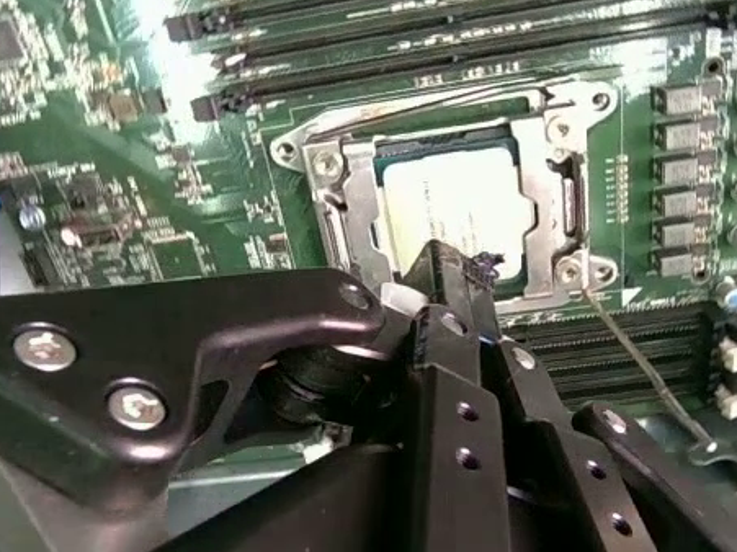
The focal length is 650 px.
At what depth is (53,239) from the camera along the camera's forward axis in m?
0.22

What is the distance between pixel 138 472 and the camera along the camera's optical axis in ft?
0.22

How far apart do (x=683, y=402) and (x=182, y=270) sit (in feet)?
0.61

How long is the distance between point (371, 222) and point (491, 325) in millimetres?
75

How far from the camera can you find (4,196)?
0.20m

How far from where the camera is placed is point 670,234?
197 millimetres

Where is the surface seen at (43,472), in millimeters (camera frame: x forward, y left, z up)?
(67, 33, -20)

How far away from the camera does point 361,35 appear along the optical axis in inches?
7.21

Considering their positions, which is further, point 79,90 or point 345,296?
point 79,90

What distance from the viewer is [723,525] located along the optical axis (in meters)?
0.10

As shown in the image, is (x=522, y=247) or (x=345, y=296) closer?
(x=345, y=296)

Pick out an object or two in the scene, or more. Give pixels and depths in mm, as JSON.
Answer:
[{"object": "lowered cpu cover", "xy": [347, 200], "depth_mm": 200}]

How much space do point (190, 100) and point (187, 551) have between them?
0.526ft

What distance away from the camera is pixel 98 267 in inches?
8.81

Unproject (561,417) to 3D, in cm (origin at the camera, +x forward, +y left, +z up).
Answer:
(10.9, -3.3, -2.4)

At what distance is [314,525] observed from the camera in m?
0.07

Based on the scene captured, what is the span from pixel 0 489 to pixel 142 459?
0.052ft

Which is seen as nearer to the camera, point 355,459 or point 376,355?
point 355,459
